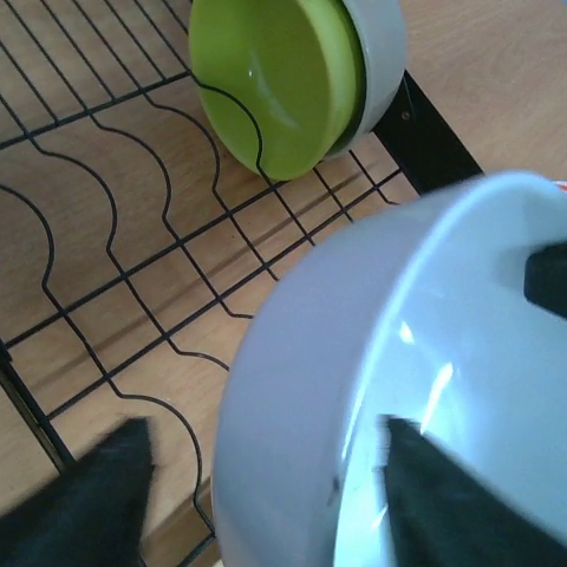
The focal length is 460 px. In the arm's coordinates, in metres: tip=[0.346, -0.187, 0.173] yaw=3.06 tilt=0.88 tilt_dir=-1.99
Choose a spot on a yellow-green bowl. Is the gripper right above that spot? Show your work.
Yellow-green bowl: pixel (284, 56)
Going straight down, the gripper lands at: (266, 443)
Error right in the image ≈ 0.048 m
Error up in the image ≈ 0.222 m
Image right, in the arm's axes = (cos(yaw), sin(yaw)) = (cos(3.06), sin(3.06)) = (-0.997, 0.082)
Image up, in the arm's axes = (-sin(yaw), cos(yaw)) = (-0.082, -0.997)
Move = error right × image right + error up × image up = 0.048 × (-0.997, 0.082) + 0.222 × (-0.082, -0.997) = (-0.066, -0.217) m
New position = tip + move = (0.346, -0.187) + (-0.066, -0.217) = (0.280, -0.404) m
Length of the move = √((-0.066)² + (-0.217)²) = 0.227 m
Lined up (within 0.02 m)? 0.227 ≥ 0.02, so no
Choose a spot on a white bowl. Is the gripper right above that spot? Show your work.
White bowl: pixel (436, 360)
Going straight down, the gripper lands at: (266, 443)
Error right in the image ≈ 0.060 m
Error up in the image ≈ 0.025 m
Image right, in the arm's axes = (cos(yaw), sin(yaw)) = (cos(3.06), sin(3.06)) = (-0.997, 0.082)
Image up, in the arm's axes = (-sin(yaw), cos(yaw)) = (-0.082, -0.997)
Move = error right × image right + error up × image up = 0.060 × (-0.997, 0.082) + 0.025 × (-0.082, -0.997) = (-0.062, -0.020) m
New position = tip + move = (0.346, -0.187) + (-0.062, -0.020) = (0.284, -0.207) m
Length of the move = √((-0.062)² + (-0.020)²) = 0.065 m
Lined up (within 0.02 m)? 0.065 ≥ 0.02, so no
